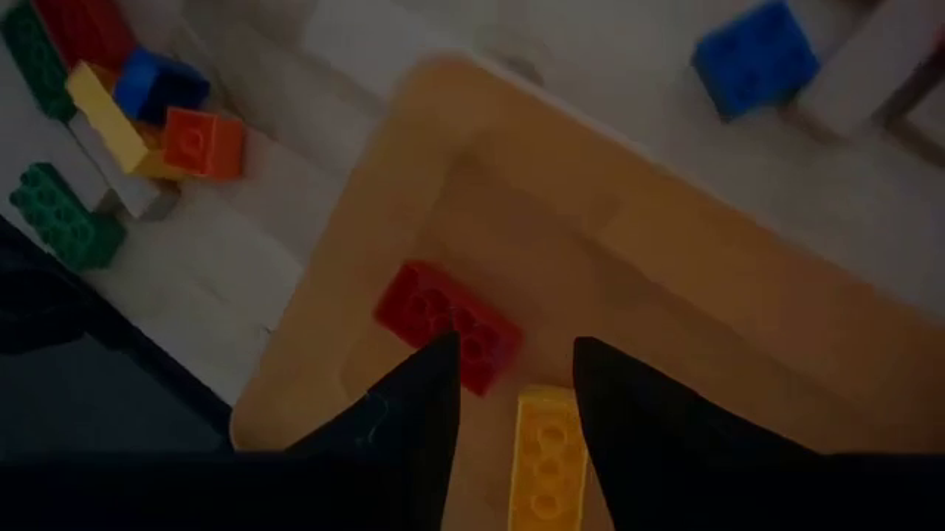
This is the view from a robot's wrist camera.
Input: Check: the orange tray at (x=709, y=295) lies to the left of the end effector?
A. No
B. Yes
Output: A
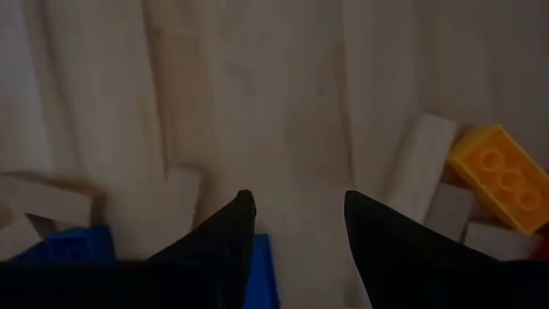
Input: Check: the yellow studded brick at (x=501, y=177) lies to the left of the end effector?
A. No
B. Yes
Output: A
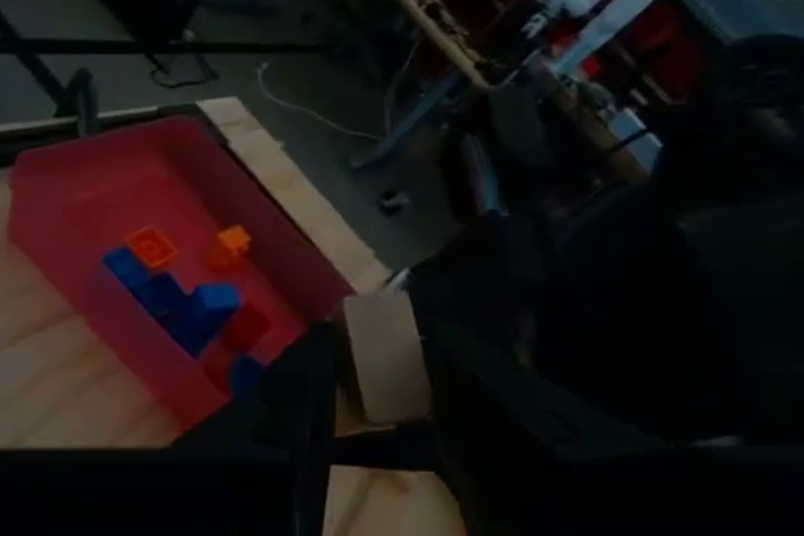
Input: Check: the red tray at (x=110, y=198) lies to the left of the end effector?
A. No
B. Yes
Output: B
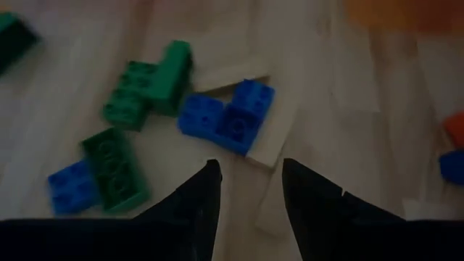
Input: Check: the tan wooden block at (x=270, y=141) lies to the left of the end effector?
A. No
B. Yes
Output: A
